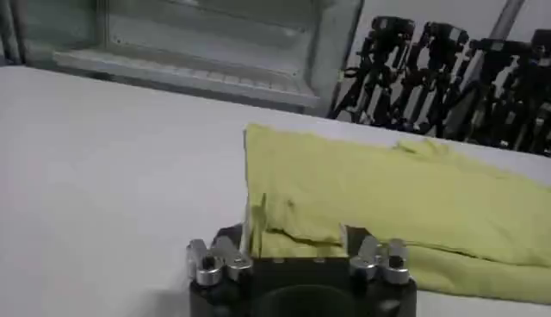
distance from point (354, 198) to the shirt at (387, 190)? 2.5 inches
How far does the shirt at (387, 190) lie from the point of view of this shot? 14.3 inches
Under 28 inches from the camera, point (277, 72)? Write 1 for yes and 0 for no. 0
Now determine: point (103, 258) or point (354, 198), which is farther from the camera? point (354, 198)
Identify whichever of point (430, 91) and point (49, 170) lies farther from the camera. point (430, 91)
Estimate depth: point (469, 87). 51.6 inches
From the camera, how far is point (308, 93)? 42.0 inches
